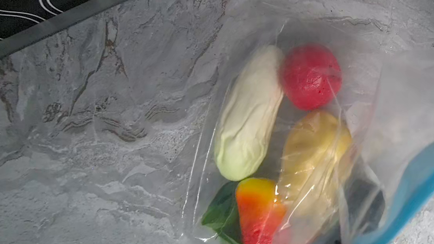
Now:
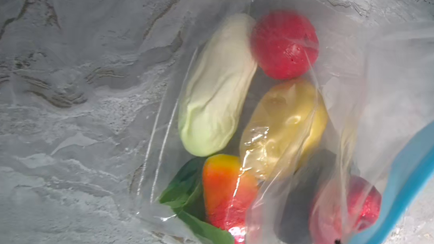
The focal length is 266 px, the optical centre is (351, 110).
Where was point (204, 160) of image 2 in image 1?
[236, 184]
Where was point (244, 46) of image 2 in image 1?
[271, 76]
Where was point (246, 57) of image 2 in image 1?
[273, 86]
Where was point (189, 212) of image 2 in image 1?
[226, 233]
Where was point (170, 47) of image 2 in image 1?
[210, 81]
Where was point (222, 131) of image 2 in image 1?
[252, 157]
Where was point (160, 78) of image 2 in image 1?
[203, 110]
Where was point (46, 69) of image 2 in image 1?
[117, 110]
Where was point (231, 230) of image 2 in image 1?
out of view
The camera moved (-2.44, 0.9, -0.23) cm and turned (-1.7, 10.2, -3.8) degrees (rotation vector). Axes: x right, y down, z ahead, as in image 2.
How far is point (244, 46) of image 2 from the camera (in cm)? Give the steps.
Same point in image 1: (271, 76)
Lens distortion: small, but non-square pixels can throw off triangulation
Depth ≈ 23.7 cm
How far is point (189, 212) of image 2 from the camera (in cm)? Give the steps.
Same point in image 1: (226, 233)
Lens distortion: small, but non-square pixels can throw off triangulation
Depth ≈ 22.1 cm
